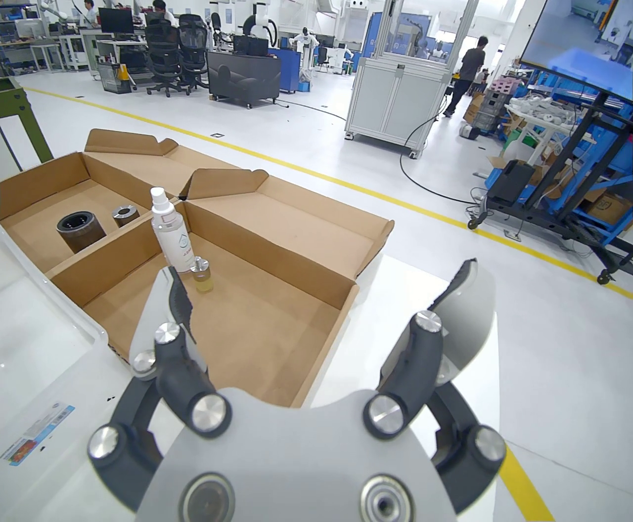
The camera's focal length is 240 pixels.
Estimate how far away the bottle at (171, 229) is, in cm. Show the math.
Actual size: about 4.1 cm
Edge pixels: (156, 235), (185, 224)
Size in pixels = sqrt((185 - 156)^2 + (235 - 224)^2) = 31 px
Depth = focal length * actual size / size in pixels = 240 * 4.1 / 31 = 31.7 cm
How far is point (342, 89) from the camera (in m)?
5.739
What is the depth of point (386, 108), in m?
2.533
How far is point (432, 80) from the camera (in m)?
2.186
